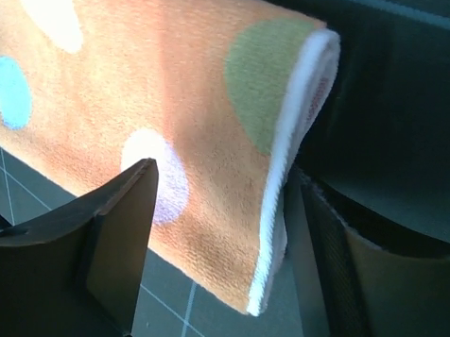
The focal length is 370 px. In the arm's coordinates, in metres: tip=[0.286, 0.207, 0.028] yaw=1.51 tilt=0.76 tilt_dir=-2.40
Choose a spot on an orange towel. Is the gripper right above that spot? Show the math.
Orange towel: at (158, 88)
Spot straight below the gripper: (217, 169)
Offset right in the image: about -0.026 m
Offset up in the image: about 0.030 m
Image right, in the arm's axes = (cos(yaw), sin(yaw)) = (cos(1.51), sin(1.51)) = (0.061, 0.998)
Image up, in the arm's axes = (-sin(yaw), cos(yaw)) = (-0.998, 0.061)
Move = offset right * image right + offset up * image up = -0.026 * (0.061, 0.998) + 0.030 * (-0.998, 0.061) = (-0.032, -0.024) m
Goal = tip + move = (0.286, 0.207) + (-0.032, -0.024) = (0.254, 0.183) m
Distance to move = sqrt((-0.032)^2 + (-0.024)^2) = 0.040 m
Lined up (within 0.02 m)? 0.040 >= 0.02, so no
